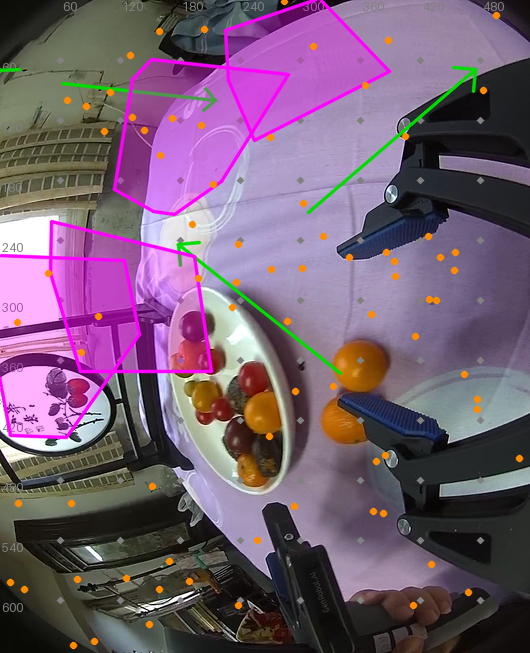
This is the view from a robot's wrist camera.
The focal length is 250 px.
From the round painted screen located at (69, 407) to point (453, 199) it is fifty-four centimetres.
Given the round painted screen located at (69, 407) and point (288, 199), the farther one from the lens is the round painted screen located at (69, 407).
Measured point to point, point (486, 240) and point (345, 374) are twelve centimetres apart.
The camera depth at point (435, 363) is fourteen centimetres.
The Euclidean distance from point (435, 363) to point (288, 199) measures seventeen centimetres.
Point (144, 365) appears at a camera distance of forty-three centimetres.
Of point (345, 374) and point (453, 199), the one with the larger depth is point (345, 374).
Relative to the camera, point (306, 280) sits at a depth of twenty centimetres.
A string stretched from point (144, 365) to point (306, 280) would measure thirty-eight centimetres.
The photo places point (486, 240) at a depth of ten centimetres.
